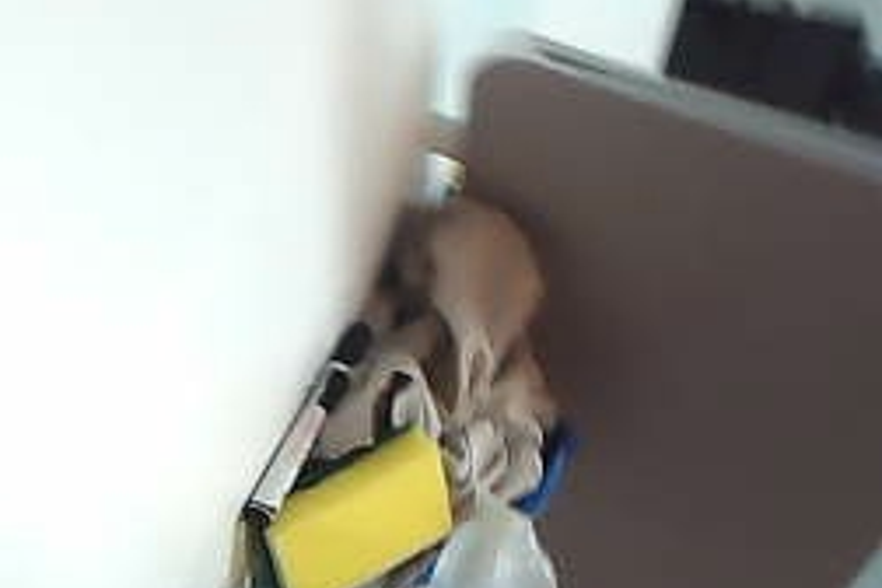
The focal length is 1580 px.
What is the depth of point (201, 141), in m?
0.56
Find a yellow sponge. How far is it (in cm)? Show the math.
Pixel: (365, 519)
Edges: (274, 568), (443, 475)
Size in the image = √((443 - 274)² + (568 - 475)²) = 193 px
Physical size ≈ 10.6 cm
Distance from the camera = focal length · physical size / size in the image = 1580 · 10.6 / 193 = 86.8 cm
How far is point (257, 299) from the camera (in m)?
0.71
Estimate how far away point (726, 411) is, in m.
0.98
